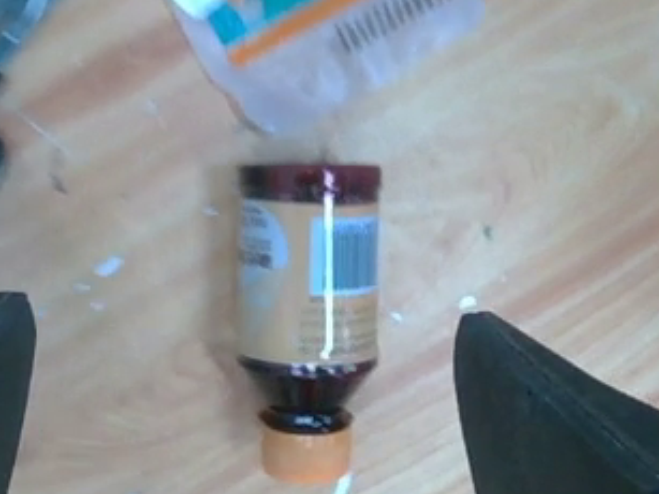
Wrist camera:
deeper object, pixel (x=460, y=361) vs pixel (x=325, y=456) - Pixel (x=325, y=456)
sensor-to-pixel (x=653, y=449) distance - 9.2 cm
distance from camera to pixel (x=269, y=67) - 30.8 cm
